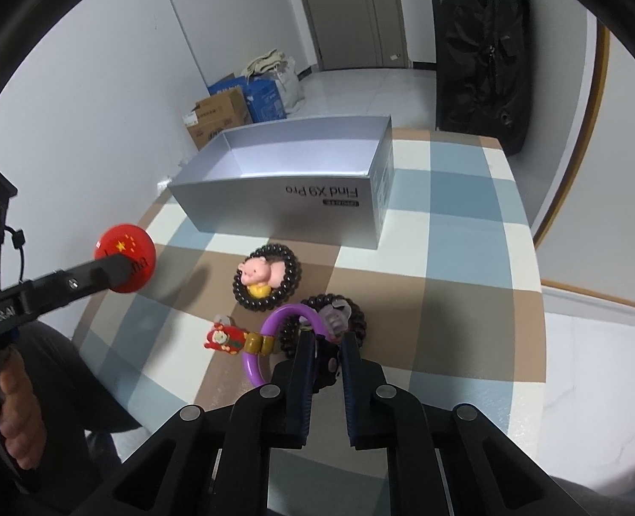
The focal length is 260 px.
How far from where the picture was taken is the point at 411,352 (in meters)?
0.134

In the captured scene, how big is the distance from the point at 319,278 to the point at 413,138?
21.0 centimetres

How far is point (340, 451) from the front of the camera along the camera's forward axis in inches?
4.29

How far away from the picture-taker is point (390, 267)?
0.173m

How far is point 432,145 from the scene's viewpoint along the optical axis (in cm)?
25.4

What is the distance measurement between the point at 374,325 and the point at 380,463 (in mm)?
82

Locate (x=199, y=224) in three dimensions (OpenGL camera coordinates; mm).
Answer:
(-115, 34, -236)

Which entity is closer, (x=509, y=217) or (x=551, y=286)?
(x=509, y=217)

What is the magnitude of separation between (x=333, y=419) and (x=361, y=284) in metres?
0.087

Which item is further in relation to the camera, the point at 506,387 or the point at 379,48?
the point at 379,48

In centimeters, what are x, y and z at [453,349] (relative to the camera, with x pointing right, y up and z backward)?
(7.7, -5.1, -12.8)

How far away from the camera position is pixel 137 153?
853mm

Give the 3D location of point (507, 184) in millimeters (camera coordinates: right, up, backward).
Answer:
(178, 73, -194)

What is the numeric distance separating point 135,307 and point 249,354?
15.7 cm

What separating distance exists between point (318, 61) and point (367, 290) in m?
2.642

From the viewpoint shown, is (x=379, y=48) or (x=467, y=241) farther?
(x=379, y=48)

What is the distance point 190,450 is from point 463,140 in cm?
34.3

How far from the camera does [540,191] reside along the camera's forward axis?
0.286 m

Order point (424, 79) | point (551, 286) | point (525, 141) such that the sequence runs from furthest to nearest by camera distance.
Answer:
1. point (424, 79)
2. point (551, 286)
3. point (525, 141)

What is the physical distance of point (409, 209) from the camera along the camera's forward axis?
20.1 centimetres

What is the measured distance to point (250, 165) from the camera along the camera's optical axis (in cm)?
28.0

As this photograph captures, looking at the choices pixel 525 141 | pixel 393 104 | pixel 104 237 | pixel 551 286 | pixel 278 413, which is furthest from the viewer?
pixel 393 104

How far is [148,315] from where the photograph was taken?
7.75 inches
